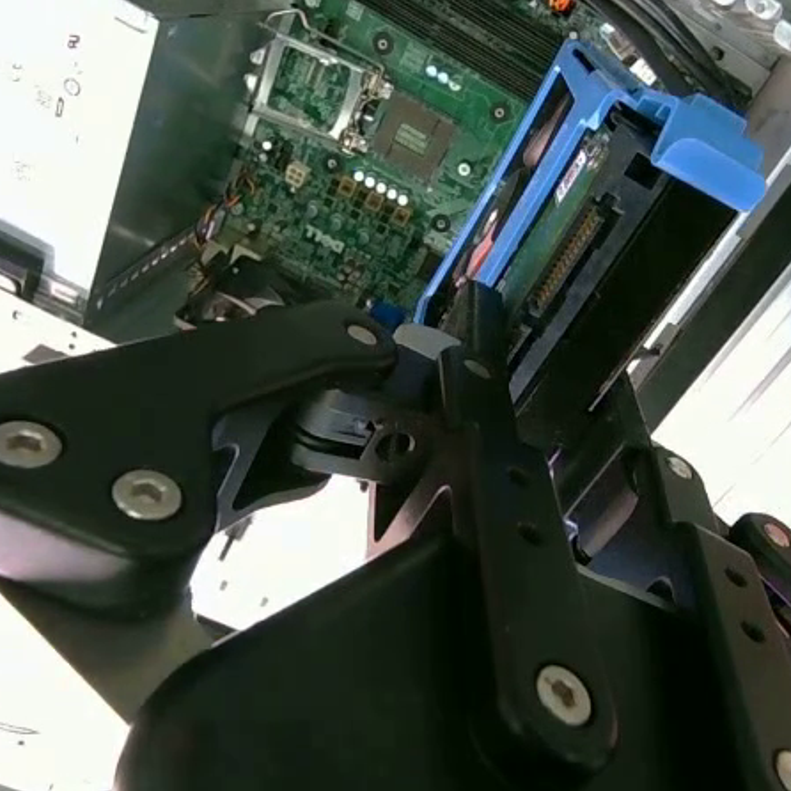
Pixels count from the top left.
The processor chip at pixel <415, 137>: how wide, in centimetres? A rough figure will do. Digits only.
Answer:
4
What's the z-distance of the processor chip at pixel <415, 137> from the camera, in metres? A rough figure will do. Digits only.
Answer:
0.41
